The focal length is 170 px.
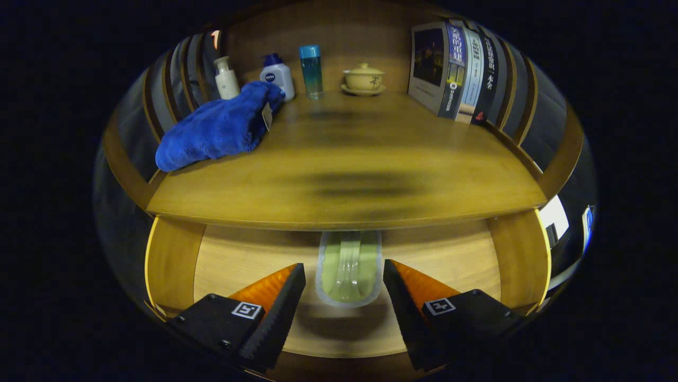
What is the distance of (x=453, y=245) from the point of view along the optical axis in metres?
0.20

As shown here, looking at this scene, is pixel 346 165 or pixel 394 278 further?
pixel 346 165

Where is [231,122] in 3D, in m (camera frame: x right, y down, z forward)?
(-0.112, -0.087, 0.132)

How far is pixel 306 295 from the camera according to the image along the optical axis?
174 millimetres

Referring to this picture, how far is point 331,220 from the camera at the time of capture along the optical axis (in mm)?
113

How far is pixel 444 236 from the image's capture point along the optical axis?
0.21 m

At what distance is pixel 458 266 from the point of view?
184mm

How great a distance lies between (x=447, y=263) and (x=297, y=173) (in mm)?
227

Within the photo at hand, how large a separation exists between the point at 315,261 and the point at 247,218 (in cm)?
12.1

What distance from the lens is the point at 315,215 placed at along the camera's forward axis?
11.6 centimetres

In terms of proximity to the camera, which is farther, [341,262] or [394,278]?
[341,262]

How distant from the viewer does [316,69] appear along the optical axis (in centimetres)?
23.8

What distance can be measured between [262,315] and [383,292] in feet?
0.51

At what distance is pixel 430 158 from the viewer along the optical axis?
0.497ft

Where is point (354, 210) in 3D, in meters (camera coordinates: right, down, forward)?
(0.008, 0.010, 0.117)

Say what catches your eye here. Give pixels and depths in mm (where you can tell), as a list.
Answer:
- white pump bottle [226,78]
- blue-capped clear bottle [312,70]
- blue plush towel [217,127]: 128 mm
- saucer [363,92]: 276 mm
- countertop [344,159]: 154 mm
- wooden drawer [238,260]: 204 mm

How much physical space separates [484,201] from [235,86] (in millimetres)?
471

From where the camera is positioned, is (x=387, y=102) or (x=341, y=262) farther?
(x=387, y=102)
